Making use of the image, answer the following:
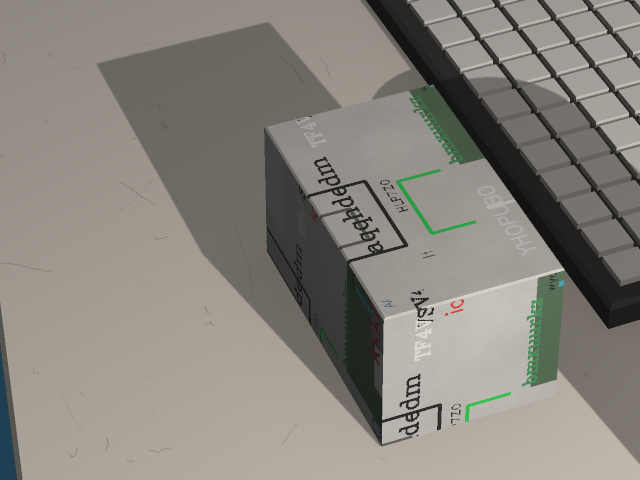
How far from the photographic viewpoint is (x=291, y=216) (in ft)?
3.489

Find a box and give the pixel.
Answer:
(412, 263)

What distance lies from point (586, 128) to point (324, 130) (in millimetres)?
141

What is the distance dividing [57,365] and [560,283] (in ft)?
0.675

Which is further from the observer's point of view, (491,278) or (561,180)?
(561,180)

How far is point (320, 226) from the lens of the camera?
3.375 feet

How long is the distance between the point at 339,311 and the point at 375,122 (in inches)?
3.32

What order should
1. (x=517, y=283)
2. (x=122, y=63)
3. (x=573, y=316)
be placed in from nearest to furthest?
(x=517, y=283), (x=573, y=316), (x=122, y=63)

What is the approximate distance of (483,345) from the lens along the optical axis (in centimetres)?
101.2

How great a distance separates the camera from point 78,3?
49.03 inches

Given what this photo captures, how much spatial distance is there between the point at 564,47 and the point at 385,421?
0.810ft

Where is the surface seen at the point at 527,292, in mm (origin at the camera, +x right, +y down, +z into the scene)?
(78, 20, 1003)

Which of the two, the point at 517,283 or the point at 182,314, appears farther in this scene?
the point at 182,314

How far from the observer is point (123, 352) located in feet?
3.502

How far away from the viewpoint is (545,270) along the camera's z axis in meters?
1.002

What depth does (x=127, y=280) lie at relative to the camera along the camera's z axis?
1.100 metres

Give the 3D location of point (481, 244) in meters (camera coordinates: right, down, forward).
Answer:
(0.061, 0.002, 1.013)

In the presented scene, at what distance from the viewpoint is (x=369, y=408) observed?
3.374 ft
